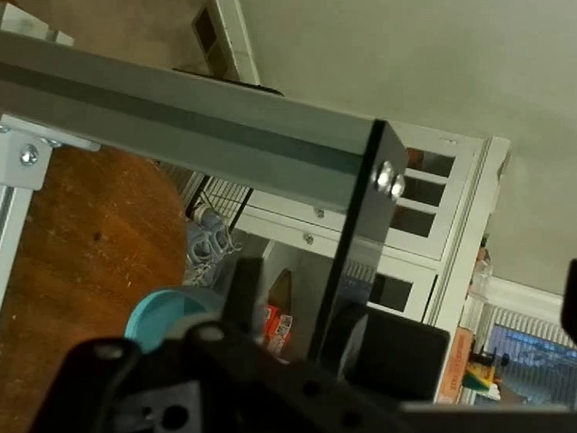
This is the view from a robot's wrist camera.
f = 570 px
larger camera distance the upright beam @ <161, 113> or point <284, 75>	Point <284, 75>.
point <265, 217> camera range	201 cm.
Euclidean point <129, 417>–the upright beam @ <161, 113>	17 cm.
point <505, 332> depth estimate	283 cm.
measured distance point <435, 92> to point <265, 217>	75 cm.
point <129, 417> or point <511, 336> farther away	Point <511, 336>.
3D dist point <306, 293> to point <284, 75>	90 cm.
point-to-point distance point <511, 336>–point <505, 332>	3 cm.
